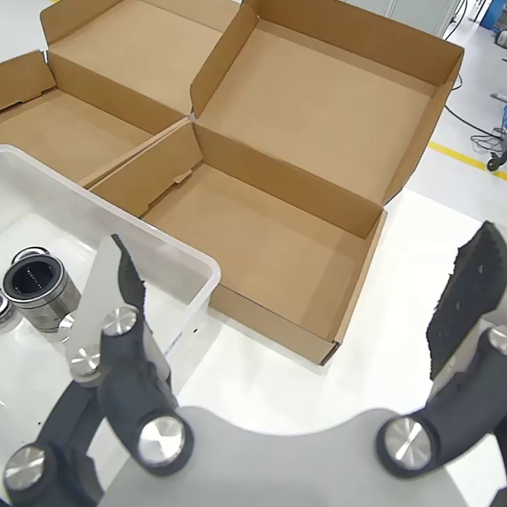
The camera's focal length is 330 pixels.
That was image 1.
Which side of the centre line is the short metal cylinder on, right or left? left
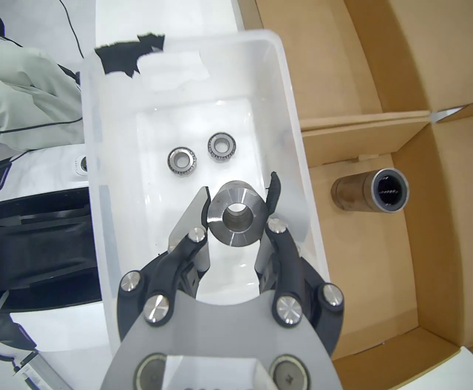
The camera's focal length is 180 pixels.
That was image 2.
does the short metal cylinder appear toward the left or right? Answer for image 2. right
